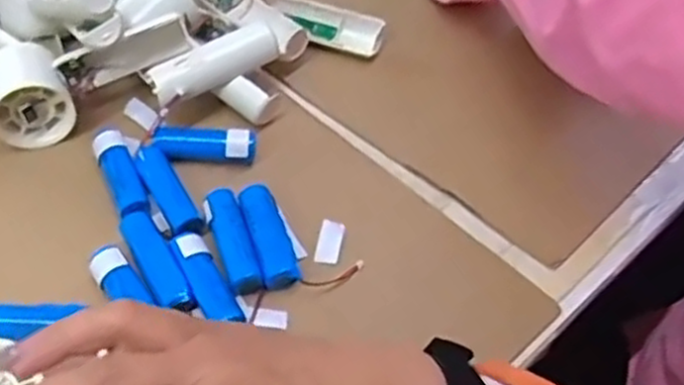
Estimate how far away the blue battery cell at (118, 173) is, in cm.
52.4
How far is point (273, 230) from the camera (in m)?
0.490
